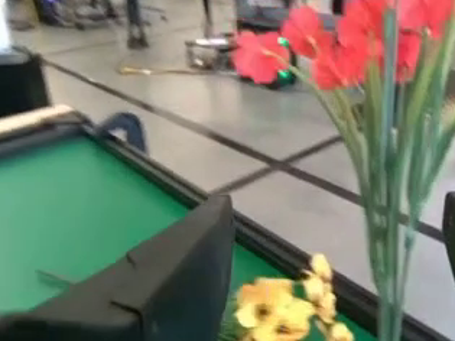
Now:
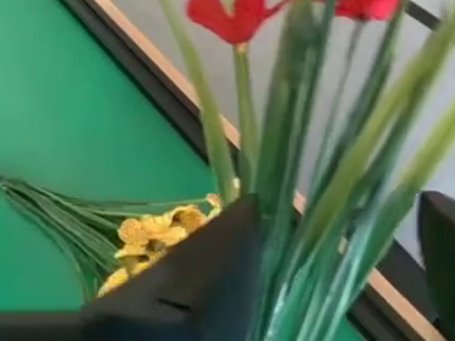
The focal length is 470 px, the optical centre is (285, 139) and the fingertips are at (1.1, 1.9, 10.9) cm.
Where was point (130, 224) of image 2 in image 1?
[246, 290]
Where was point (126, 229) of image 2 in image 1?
[242, 294]
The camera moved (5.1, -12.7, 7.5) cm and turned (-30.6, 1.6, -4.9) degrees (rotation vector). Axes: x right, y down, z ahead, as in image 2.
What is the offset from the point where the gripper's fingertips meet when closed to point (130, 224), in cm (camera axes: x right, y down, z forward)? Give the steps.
Same point in image 1: (246, 290)
Lens distortion: small
Corrected for the turn = (246, 290) rotated by (30.6, -1.6, 4.9) degrees = (232, 28)
Shift in y = 28 − 224 = -196 px
Pixels from centre = 28 − 139 = -111 px
Depth = (focal length × move down − pixels from centre × move ahead) / shift = (470 × (-12.7) − (-111) × 7.5) / (-196) = (-5969 − (-832.5)) / (-196) = -5136.5 / (-196) = 26.2 cm
Right of the camera = (x − centre x) × depth / focal length = (130 − 285) × 26.2 / 470 = -8.6 cm
Down from the camera = (y − centre y) × depth / focal length = (224 − 139) × 26.2 / 470 = 4.7 cm
From the fingertips = (right, down, depth) − fingertips = (-8.6, 4.7, 26.2) − (1.1, 1.9, 10.9) = (-9.7, 2.8, 15.3) cm
Would the fingertips close on that exact spot? no
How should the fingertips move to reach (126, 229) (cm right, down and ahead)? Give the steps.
Same point in image 1: (242, 294)
Lens distortion: small
Corrected for the turn = (242, 294) rotated by (30.6, -1.6, 4.9) degrees = (228, 32)
Shift in y = 32 − 229 = -197 px
Pixels from centre = 32 − 139 = -107 px
Depth = (focal length × move down − pixels from centre × move ahead) / shift = (470 × (-12.7) − (-107) × 7.5) / (-197) = (-5969 − (-802.5)) / (-197) = -5166.5 / (-197) = 26.2 cm
Right of the camera = (x − centre x) × depth / focal length = (126 − 285) × 26.2 / 470 = -8.9 cm
Down from the camera = (y − centre y) × depth / focal length = (229 − 139) × 26.2 / 470 = 5.0 cm
From the fingertips = (right, down, depth) − fingertips = (-8.9, 5.0, 26.2) − (1.1, 1.9, 10.9) = (-10.0, 3.1, 15.3) cm
Would the fingertips close on that exact spot? no
